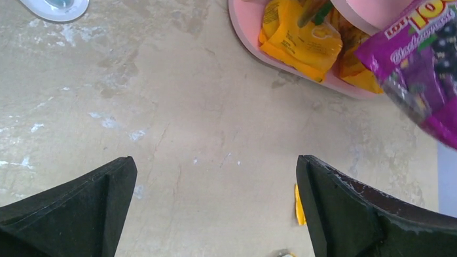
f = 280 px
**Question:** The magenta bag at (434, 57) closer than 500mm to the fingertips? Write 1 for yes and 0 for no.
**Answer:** 1

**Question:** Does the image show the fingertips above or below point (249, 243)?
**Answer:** In the image, the fingertips are above point (249, 243).

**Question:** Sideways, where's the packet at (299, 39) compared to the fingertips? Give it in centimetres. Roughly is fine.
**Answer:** For the packet at (299, 39): 11cm right.

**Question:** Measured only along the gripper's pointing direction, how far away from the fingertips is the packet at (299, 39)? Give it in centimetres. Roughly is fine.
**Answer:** 29cm.

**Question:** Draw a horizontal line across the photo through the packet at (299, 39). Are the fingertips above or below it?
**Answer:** The fingertips appear below the packet at (299, 39) in the photo.

